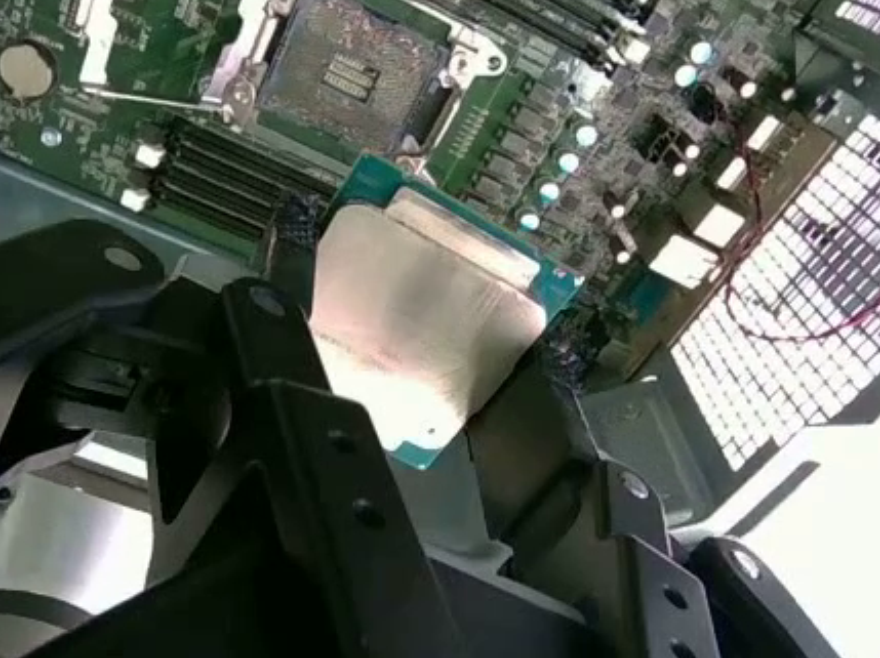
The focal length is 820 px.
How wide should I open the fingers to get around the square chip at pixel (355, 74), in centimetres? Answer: About 5.8 cm, judging by the image.
